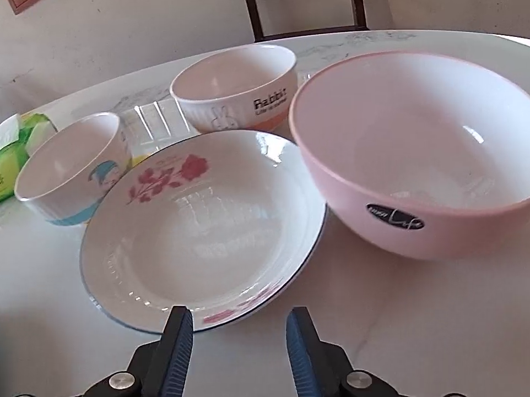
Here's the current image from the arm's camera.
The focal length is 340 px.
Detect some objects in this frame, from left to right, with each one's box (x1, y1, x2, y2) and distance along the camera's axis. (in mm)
1. white and blue bowl: [14, 113, 131, 226], 239 mm
2. white floral plate: [80, 130, 326, 333], 247 mm
3. clear plastic container: [120, 97, 198, 166], 374 mm
4. white rabbit bowl: [170, 43, 298, 133], 319 mm

